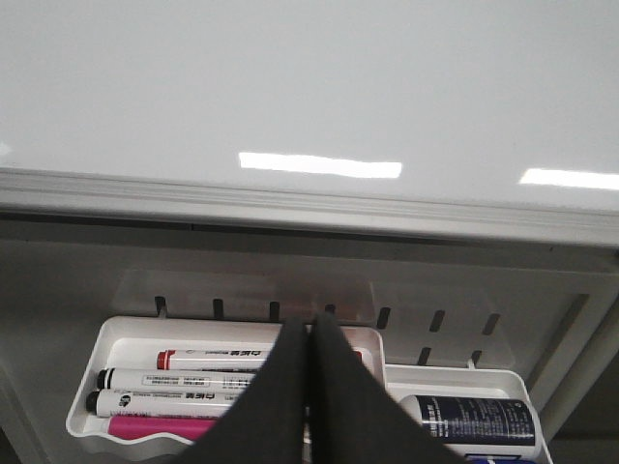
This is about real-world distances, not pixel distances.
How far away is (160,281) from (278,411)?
264 mm

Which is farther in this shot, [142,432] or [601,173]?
[142,432]

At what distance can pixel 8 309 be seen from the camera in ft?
1.084

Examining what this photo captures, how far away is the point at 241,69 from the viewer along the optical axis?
0.235 meters

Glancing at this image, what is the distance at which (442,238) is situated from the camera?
241mm

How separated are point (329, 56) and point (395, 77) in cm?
3.5

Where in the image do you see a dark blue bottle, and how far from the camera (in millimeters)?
(473, 421), 332 millimeters

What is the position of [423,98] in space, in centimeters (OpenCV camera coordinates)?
(5.5, -6.3, 24.0)

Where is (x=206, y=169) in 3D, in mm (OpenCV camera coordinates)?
(-53, -26, 237)

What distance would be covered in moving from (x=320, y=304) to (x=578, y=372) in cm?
20.7

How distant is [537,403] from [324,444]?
383 millimetres

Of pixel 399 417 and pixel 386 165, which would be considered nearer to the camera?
pixel 399 417

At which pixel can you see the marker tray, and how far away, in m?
(127, 339), 0.340 m

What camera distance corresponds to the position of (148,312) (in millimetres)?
341

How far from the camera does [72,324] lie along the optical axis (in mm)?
344

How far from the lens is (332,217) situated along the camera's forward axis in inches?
9.37

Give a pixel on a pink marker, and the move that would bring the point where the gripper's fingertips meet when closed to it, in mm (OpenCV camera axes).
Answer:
[154, 425], offset (-99, 94, 178)

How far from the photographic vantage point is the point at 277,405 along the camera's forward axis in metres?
0.076

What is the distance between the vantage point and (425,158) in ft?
0.792
